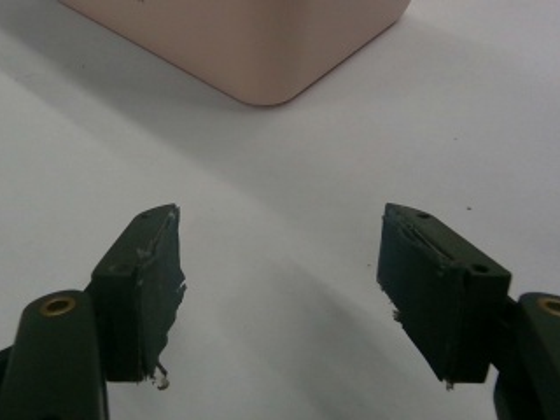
The spot at pixel column 359, row 48 is more remote from the camera than the spot at pixel column 158, row 328 by 14.6 cm.
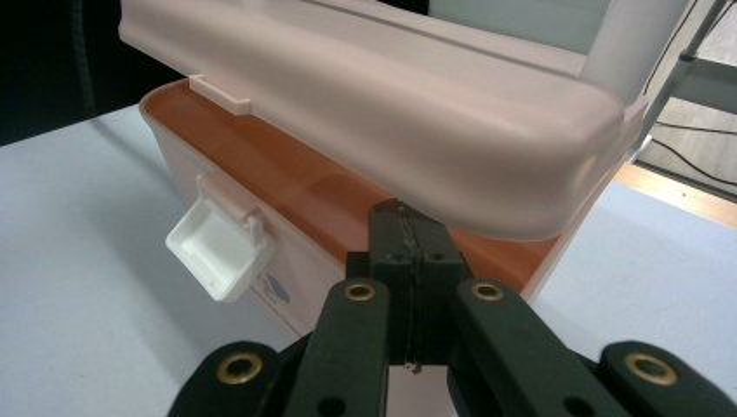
The spot at pixel column 683, row 167 is more remote from the camera than the spot at pixel column 96, row 113 by 94.2 cm.
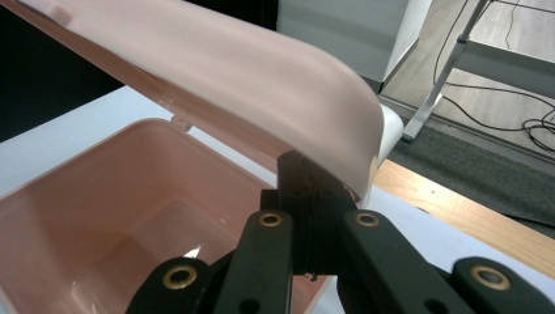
The spot at pixel column 440, row 104 is more remote from the camera than the spot at pixel column 470, row 147 by 23.7 cm.
